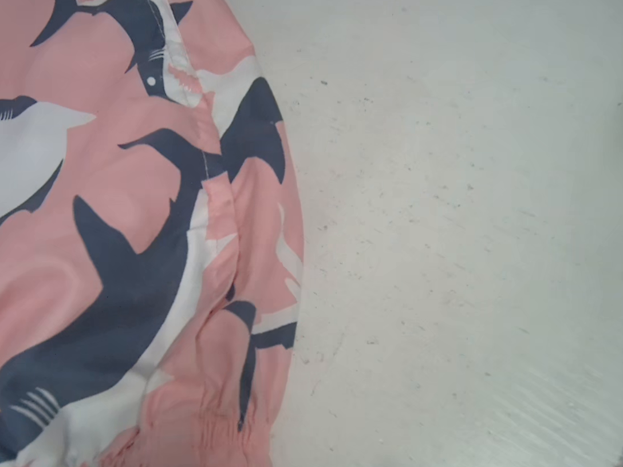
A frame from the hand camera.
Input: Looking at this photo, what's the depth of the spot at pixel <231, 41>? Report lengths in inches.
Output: 7.8 in
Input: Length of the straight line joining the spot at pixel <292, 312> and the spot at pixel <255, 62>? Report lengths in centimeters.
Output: 11.9 cm
